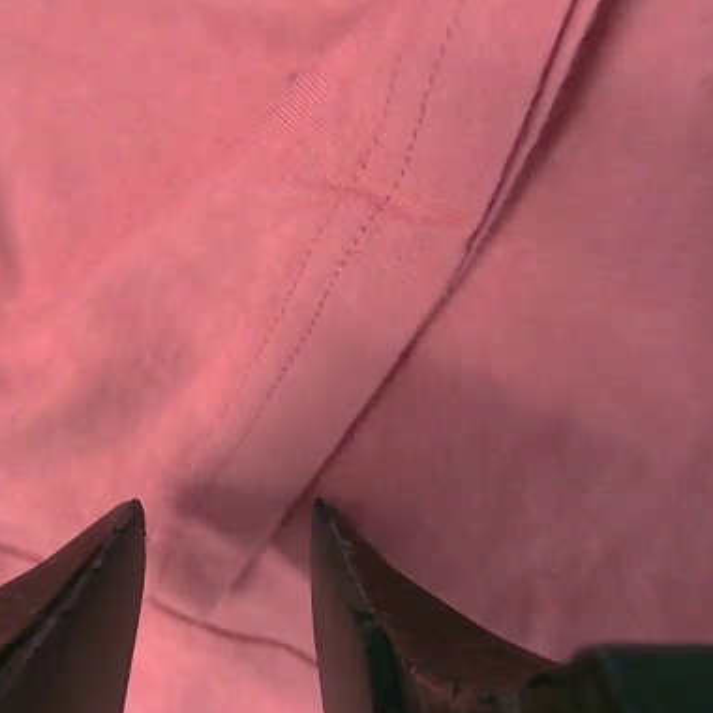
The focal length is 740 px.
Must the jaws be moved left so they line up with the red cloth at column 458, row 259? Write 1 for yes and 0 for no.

0

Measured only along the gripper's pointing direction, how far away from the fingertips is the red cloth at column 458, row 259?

I'd say 1.5 cm.

